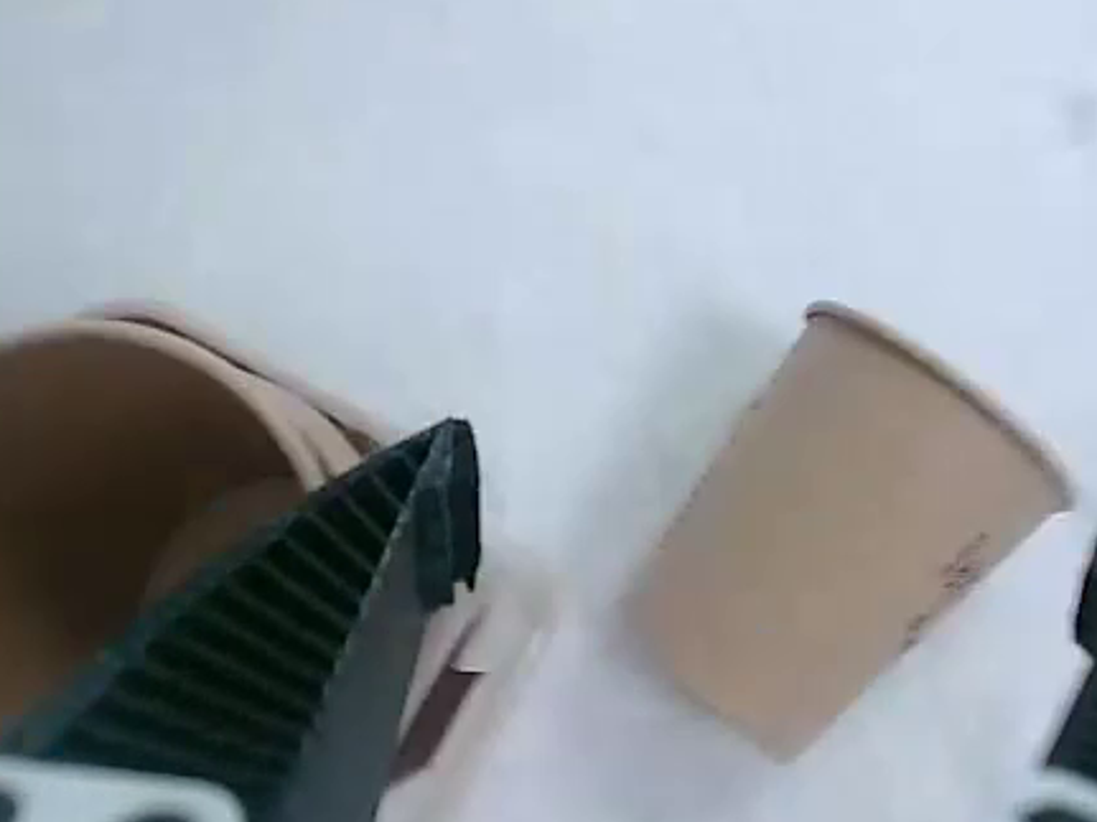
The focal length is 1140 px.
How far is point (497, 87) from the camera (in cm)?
34.7
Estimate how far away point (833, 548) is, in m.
0.241
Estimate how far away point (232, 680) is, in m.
0.090
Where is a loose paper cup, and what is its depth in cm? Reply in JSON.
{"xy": [856, 525], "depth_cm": 23.9}
